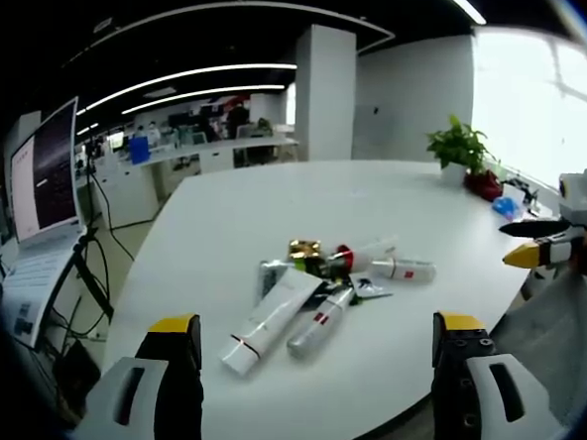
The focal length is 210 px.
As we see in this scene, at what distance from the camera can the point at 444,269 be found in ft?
1.08

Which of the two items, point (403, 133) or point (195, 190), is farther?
point (403, 133)

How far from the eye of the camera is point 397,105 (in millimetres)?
2470

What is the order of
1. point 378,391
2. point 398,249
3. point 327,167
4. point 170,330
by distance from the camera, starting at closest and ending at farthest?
point 170,330
point 378,391
point 398,249
point 327,167

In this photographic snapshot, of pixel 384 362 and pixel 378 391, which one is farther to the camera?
pixel 384 362

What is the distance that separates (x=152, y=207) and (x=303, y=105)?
2.40 meters

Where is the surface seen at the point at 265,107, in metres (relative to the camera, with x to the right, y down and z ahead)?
(-0.836, -3.130, 5.237)

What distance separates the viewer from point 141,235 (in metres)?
1.88

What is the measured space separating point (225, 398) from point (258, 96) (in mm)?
6144

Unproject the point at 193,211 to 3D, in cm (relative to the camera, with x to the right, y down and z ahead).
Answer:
(-31.4, -2.8, 60.9)

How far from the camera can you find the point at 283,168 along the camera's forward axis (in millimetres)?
1064

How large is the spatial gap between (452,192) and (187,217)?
42.63 inches

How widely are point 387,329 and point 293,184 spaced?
65.1 centimetres

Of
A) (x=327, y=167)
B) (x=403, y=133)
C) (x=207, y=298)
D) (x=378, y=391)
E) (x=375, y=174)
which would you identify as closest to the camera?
(x=378, y=391)

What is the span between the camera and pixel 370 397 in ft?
0.50

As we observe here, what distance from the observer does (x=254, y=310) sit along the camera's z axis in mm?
254

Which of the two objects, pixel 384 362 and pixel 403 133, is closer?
pixel 384 362

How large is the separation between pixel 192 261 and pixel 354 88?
3.05 metres

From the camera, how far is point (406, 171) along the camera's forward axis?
107.4 centimetres

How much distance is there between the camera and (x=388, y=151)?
2.88m

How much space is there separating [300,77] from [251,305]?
310.8cm

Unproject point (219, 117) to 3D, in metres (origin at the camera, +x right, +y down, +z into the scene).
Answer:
(-1.737, -2.359, 4.230)

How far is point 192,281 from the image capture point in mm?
332
